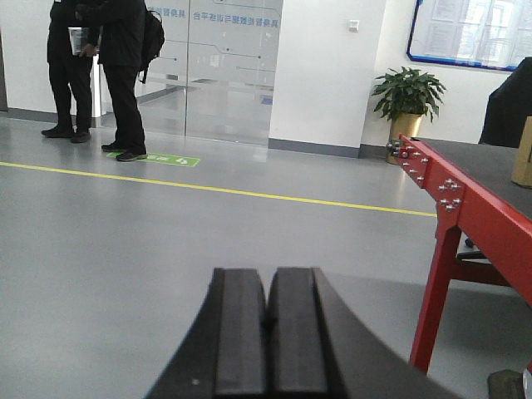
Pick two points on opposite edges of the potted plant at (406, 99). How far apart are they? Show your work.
Real size: about 58.2 cm
Edge pixels: (382, 112), (440, 83)
Size in pixels = sqrt((440 - 382)^2 + (112 - 83)^2) = 65 px
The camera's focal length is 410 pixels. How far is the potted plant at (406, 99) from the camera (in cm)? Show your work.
Distance = focal length * real size / size in pixels = 410 * 58.2 / 65 = 367.1 cm
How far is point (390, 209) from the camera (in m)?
2.861
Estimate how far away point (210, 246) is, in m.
2.098
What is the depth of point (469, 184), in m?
0.924
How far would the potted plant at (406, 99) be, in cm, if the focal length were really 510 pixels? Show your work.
Distance = focal length * real size / size in pixels = 510 * 58.2 / 65 = 456.6 cm
